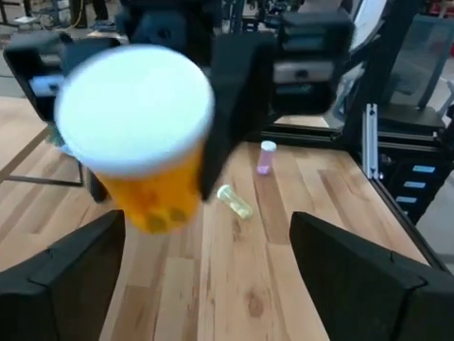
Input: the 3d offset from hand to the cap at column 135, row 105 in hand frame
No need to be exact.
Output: 25 millimetres left / 43 millimetres up / 6 millimetres back
